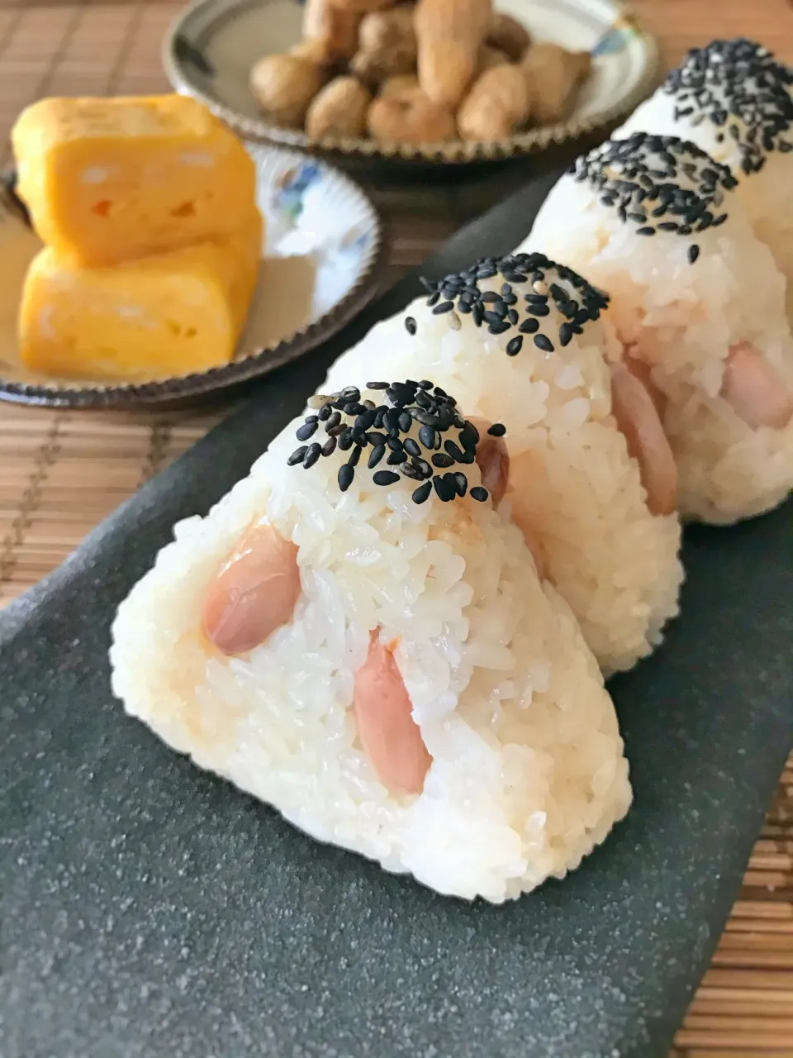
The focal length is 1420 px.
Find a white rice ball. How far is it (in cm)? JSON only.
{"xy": [445, 657], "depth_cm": 18.6}
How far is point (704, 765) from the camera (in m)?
0.210
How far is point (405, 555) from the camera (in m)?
0.183
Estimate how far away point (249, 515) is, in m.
0.199
